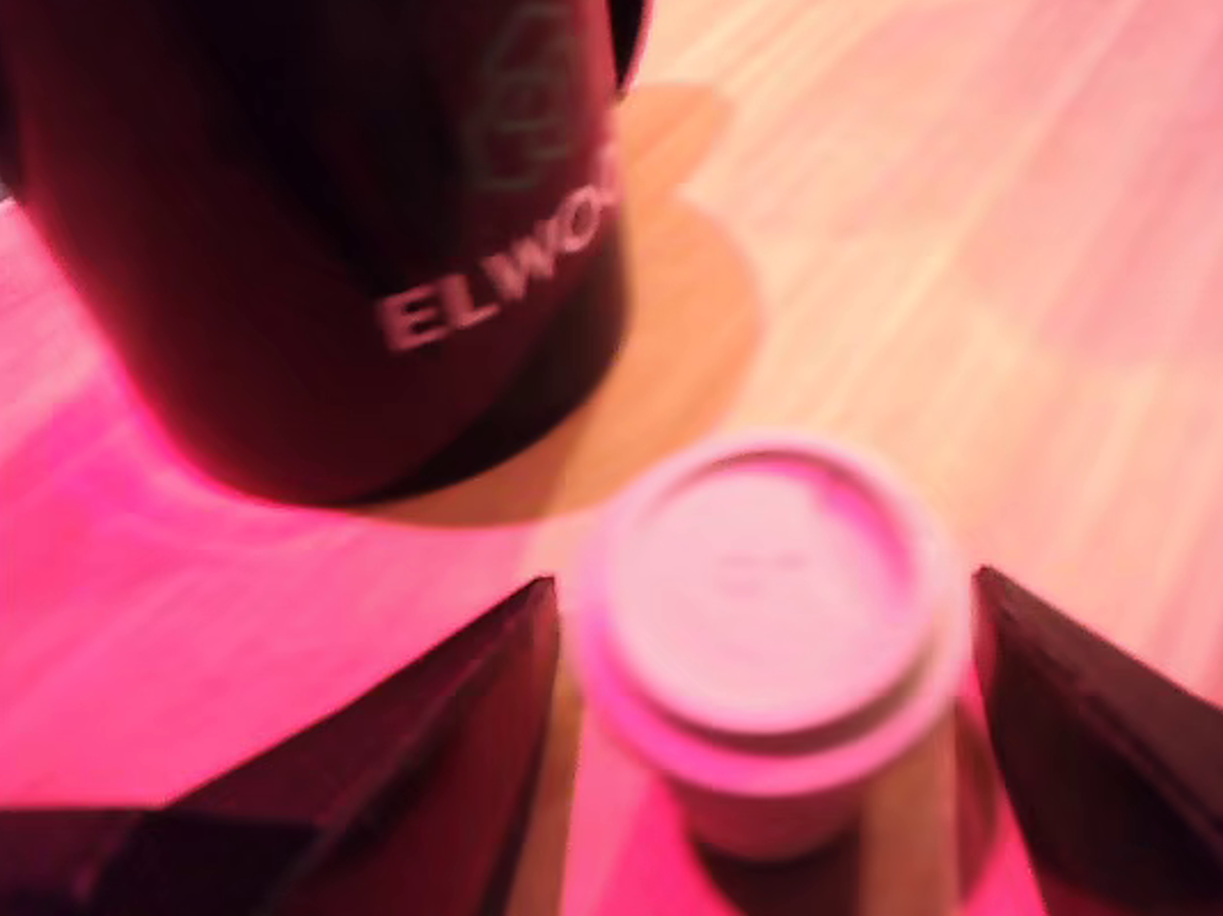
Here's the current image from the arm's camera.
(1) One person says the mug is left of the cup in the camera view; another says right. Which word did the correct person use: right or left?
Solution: left
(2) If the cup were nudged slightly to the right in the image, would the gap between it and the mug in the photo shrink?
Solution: no
